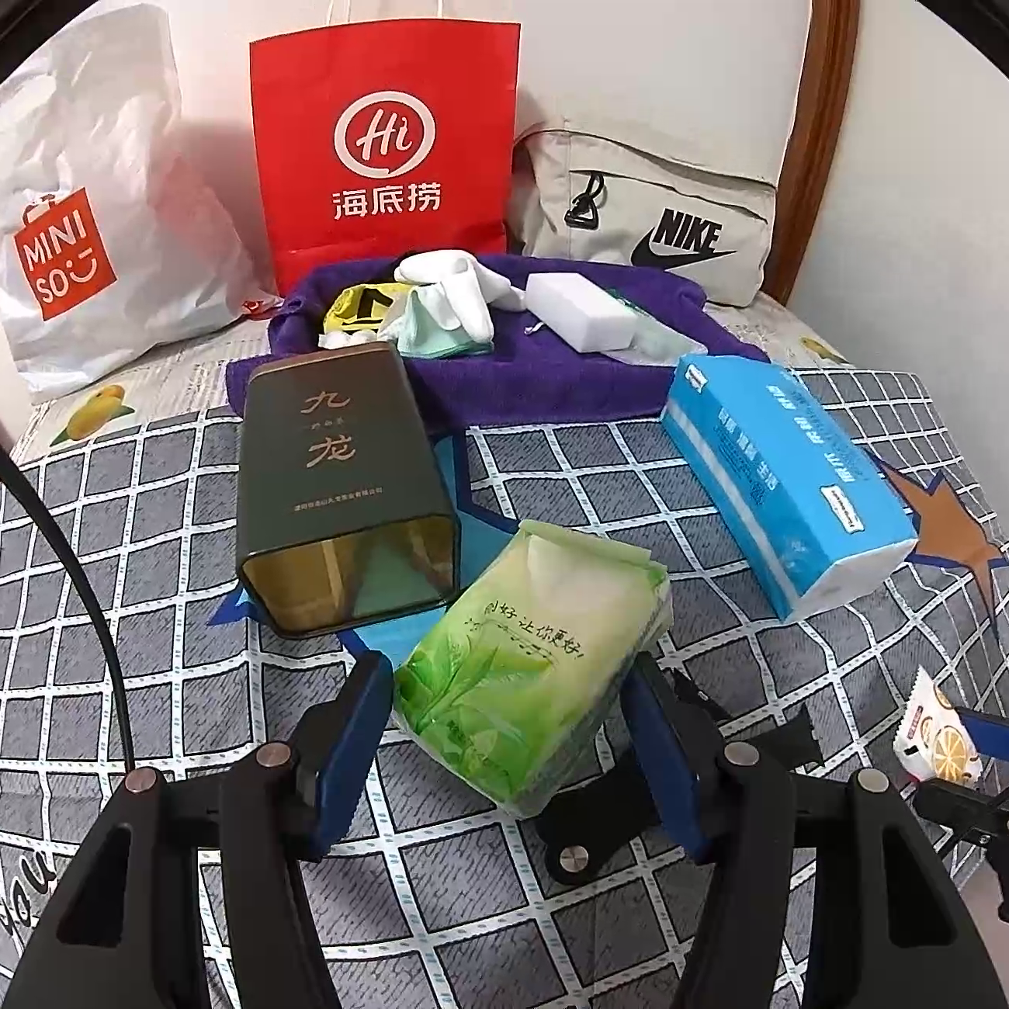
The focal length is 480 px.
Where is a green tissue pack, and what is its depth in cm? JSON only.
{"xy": [530, 668], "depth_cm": 10.9}
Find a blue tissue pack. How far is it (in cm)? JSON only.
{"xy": [786, 482], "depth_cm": 19.3}
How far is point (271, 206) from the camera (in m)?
0.31
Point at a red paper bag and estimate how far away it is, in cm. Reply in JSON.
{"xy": [390, 148], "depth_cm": 29.3}
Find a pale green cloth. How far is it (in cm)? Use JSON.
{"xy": [429, 331], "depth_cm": 29.0}
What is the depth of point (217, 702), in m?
0.16
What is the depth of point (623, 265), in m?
0.41
